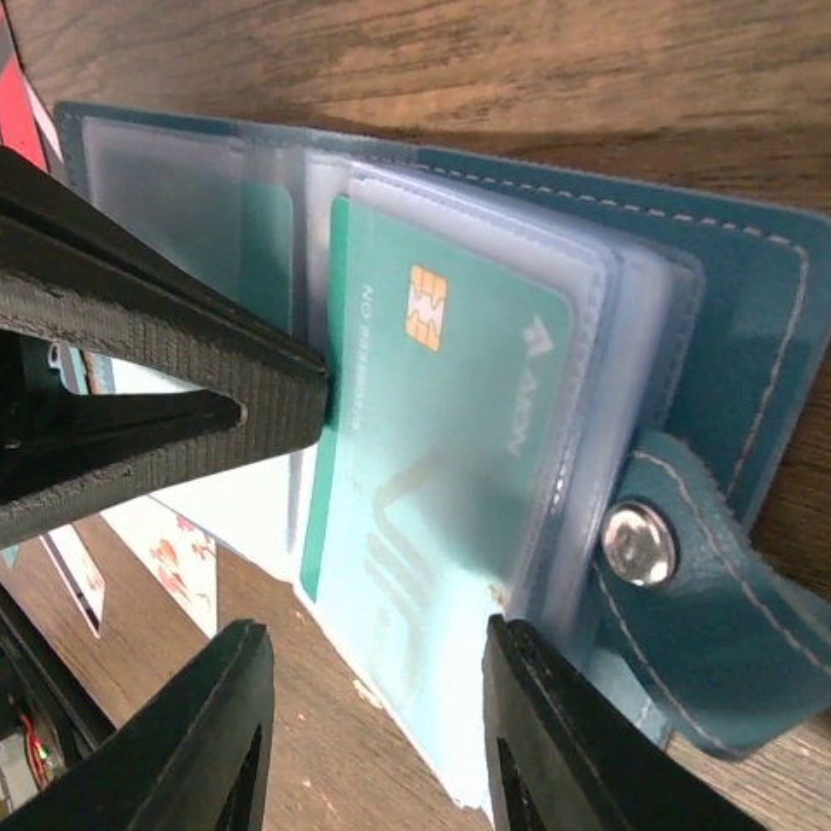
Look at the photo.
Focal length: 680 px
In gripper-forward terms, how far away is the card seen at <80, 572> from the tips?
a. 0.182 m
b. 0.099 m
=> a. 0.182 m
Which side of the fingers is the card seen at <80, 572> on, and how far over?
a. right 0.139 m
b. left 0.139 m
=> b. left 0.139 m
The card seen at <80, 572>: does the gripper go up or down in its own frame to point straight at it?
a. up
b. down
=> b. down
